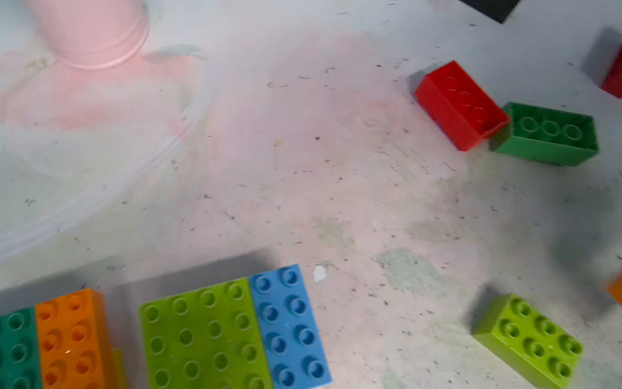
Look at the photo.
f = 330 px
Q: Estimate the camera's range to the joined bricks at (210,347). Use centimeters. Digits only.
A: 16.4
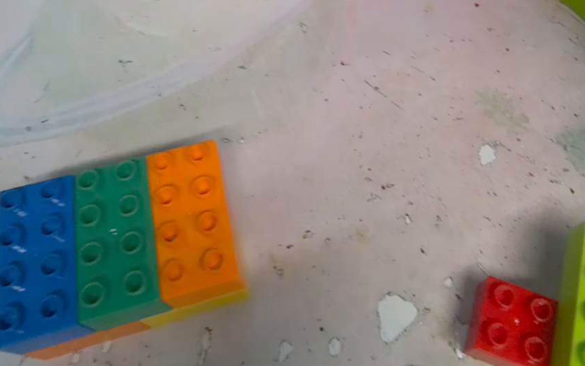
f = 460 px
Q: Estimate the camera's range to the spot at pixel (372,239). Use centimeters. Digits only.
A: 23.8
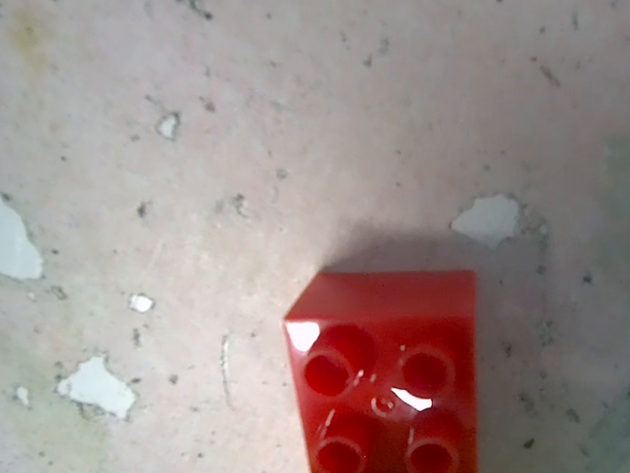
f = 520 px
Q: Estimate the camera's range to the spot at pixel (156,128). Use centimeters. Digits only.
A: 10.9
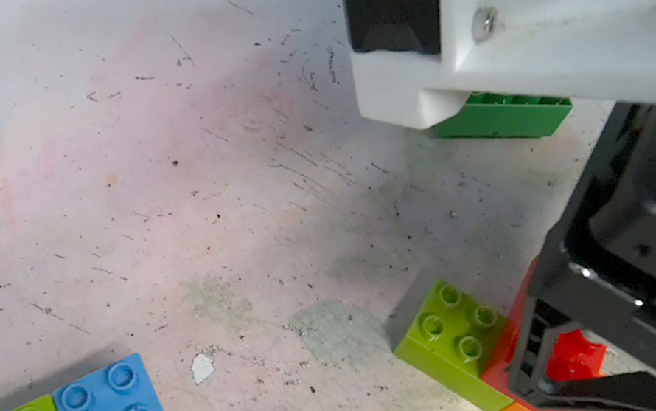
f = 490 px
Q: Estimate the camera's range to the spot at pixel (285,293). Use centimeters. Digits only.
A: 22.5
